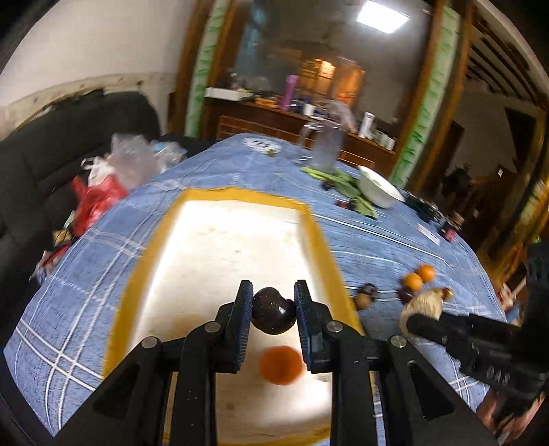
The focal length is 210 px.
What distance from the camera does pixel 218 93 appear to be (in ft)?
3.29

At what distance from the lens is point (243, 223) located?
30.3 centimetres

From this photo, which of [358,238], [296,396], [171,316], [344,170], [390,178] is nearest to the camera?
[296,396]

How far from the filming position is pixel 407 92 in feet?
3.09

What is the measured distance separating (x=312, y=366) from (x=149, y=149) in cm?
79.9

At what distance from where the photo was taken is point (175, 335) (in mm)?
155

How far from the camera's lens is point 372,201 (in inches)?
19.34

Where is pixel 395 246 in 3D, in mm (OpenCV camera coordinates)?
(236, 30, 361)

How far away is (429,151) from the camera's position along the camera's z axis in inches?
40.26

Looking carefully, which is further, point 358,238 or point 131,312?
point 358,238

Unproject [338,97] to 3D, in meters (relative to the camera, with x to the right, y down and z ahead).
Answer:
(0.402, -0.837, 1.083)

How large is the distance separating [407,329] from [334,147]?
47.5cm

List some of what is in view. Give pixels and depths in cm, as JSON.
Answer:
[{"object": "orange", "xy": [280, 365], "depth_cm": 13.8}, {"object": "dark plum", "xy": [272, 313], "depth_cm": 11.0}, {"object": "white foam tray", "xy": [223, 239], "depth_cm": 26.8}]

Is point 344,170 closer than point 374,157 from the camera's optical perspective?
Yes

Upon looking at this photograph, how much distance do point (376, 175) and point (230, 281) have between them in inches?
20.35

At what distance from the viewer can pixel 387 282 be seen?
281 millimetres

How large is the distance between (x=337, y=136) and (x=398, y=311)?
1.403ft

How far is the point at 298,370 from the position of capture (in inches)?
5.44
